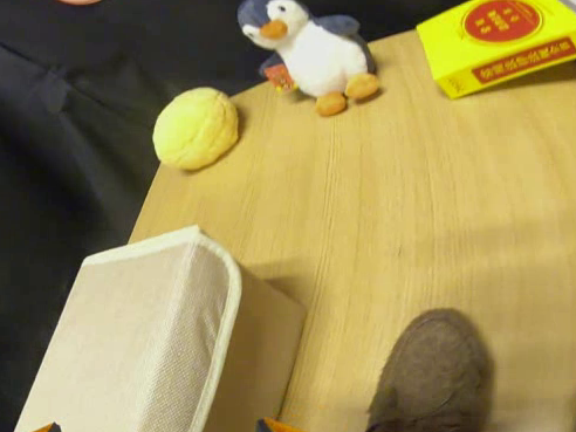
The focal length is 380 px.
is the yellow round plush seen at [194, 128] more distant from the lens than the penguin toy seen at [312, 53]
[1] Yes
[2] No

[1]

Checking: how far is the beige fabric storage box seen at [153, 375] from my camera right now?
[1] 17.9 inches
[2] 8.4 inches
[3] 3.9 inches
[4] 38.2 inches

[2]

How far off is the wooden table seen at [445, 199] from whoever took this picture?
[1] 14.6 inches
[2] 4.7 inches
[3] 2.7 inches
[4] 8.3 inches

[1]

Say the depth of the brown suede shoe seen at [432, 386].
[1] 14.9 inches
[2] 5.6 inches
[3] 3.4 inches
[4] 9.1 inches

[4]

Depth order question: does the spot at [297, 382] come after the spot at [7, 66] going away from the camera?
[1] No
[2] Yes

[1]

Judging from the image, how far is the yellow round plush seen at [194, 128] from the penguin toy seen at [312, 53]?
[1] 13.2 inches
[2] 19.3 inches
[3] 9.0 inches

[3]

